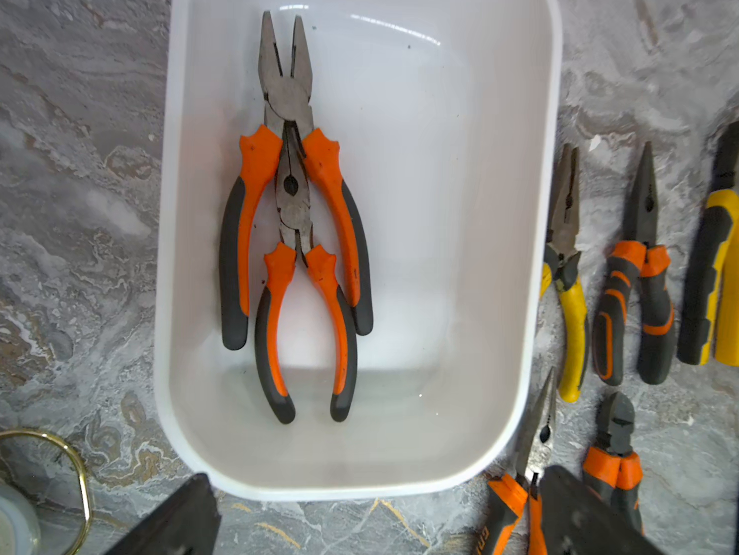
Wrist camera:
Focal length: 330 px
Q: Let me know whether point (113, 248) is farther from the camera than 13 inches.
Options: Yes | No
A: No
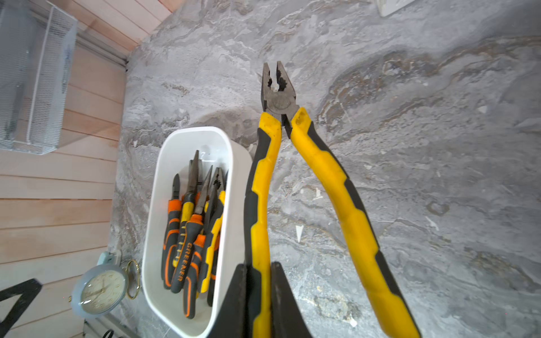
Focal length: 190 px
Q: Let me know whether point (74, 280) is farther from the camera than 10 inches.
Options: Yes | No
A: Yes
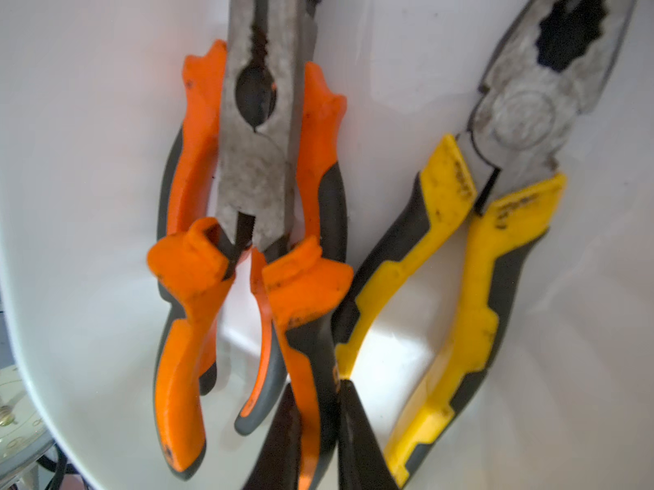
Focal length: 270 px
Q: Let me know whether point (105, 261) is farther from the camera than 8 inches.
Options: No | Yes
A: No
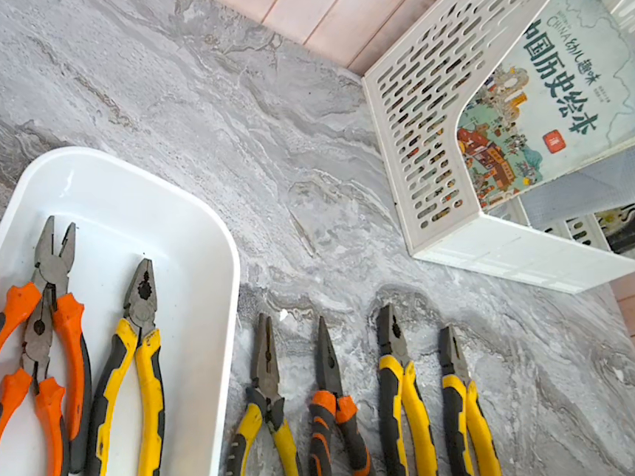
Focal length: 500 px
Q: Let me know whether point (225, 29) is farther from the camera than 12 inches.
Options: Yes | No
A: Yes
